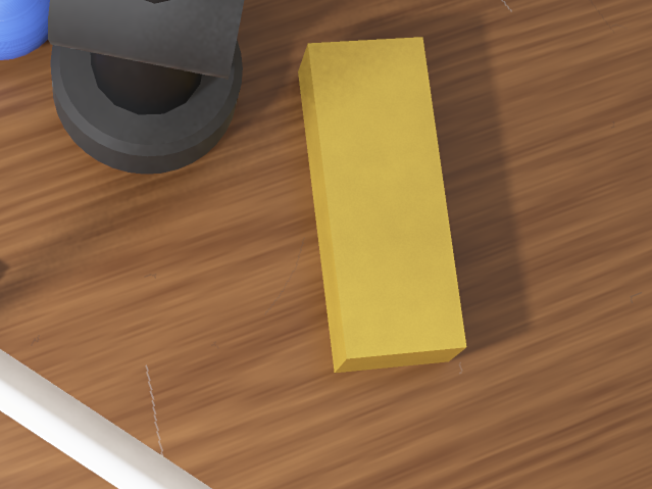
1. Estimate the distance between the camera and the block @ column 380, row 204.
~27 in
2. How far away does point column 382, row 298 sit from the point where this was shot?
~26 in
3. Estimate how far from the lens point column 374, row 347 is.
~26 in
4. Depth to point column 42, row 31, please.
~27 in
5. Looking at this photo, what's the depth of point column 200, row 145?
~27 in
